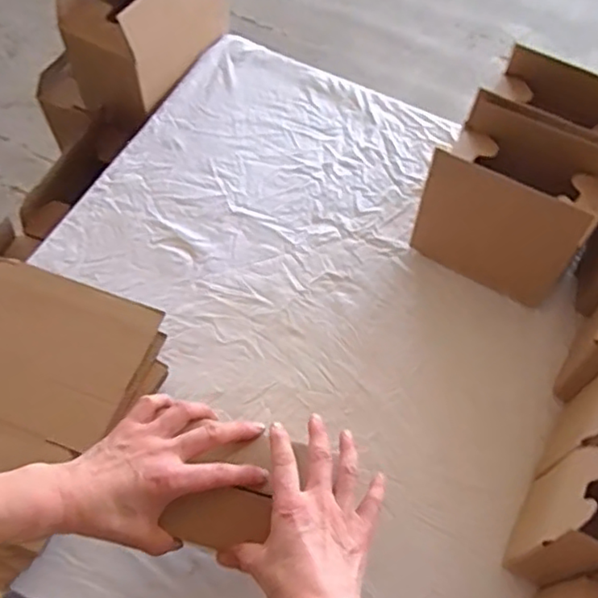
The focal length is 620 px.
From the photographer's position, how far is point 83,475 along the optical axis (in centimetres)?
47.7

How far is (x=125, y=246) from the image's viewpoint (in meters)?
0.85

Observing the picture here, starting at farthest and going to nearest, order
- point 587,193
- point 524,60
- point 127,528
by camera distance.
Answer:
point 524,60 > point 587,193 > point 127,528

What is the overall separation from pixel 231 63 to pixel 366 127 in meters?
0.25

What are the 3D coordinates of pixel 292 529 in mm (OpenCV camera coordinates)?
(-5, 173, 454)

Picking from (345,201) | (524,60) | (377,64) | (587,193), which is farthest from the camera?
(377,64)

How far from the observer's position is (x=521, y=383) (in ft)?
2.47

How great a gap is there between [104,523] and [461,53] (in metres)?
2.04

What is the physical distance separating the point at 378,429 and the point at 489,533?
0.17m

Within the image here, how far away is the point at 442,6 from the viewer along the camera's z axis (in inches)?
86.56

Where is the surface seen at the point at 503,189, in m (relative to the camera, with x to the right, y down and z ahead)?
(0.231, -0.122, 0.702)

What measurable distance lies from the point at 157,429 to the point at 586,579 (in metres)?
0.40

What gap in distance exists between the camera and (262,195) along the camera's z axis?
0.90 metres

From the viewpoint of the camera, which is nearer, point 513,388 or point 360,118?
point 513,388

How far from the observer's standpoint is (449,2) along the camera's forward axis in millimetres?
2205

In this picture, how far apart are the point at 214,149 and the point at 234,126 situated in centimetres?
5.1

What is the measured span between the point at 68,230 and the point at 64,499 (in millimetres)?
493

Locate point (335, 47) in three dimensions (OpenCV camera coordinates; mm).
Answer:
(128, -861, 2187)

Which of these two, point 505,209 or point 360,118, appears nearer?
point 505,209

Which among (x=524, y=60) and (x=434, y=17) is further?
(x=434, y=17)

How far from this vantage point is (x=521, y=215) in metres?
0.71

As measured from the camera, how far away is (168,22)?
3.068 ft

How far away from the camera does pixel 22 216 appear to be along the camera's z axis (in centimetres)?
95.1
